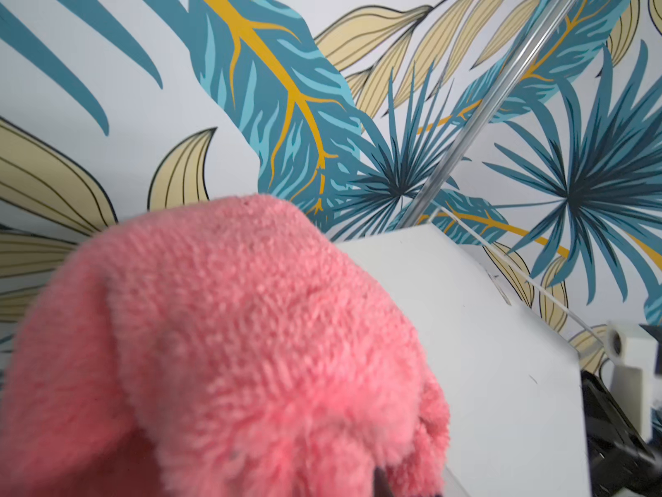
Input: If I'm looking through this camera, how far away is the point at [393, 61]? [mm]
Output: 403 millimetres.
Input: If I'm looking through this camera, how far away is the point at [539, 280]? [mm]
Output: 655 millimetres.
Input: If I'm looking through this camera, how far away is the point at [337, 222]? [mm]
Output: 599 millimetres.
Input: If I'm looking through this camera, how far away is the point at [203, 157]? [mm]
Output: 300 millimetres.
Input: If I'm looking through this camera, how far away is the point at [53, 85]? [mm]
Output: 191 millimetres.
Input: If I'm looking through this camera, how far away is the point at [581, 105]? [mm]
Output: 574 millimetres.
